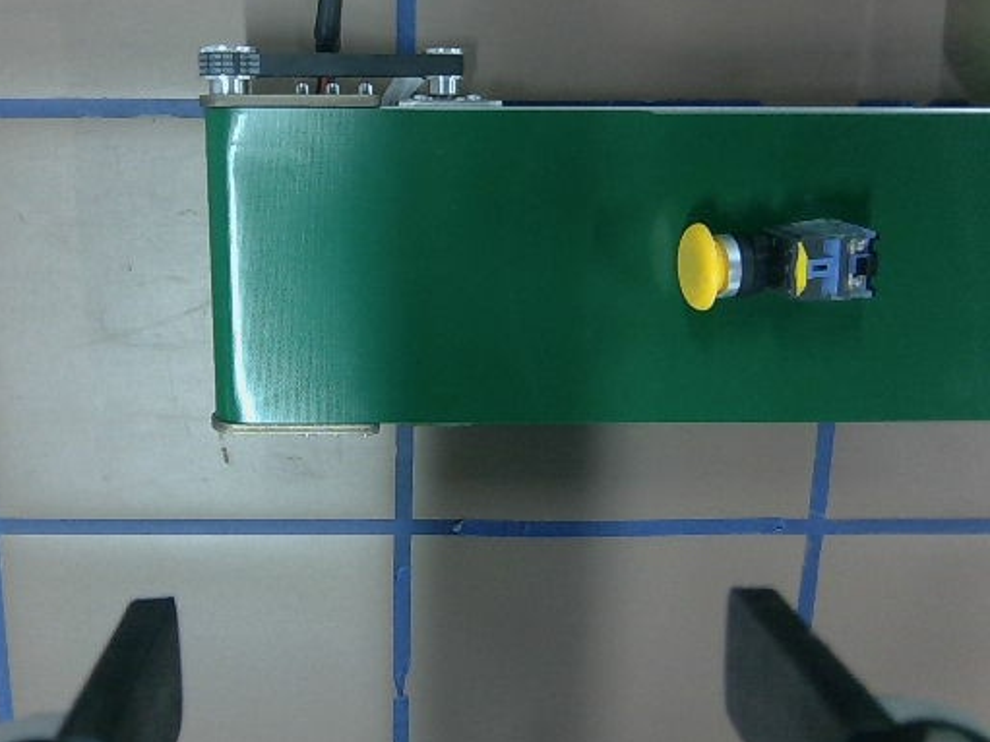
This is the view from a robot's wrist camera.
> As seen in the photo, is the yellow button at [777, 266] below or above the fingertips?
above
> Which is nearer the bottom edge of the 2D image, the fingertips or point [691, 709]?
point [691, 709]
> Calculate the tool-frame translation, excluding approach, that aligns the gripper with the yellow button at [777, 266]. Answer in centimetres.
right: 16.1 cm; up: 4.1 cm
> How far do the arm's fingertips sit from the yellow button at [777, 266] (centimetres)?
29.1 cm
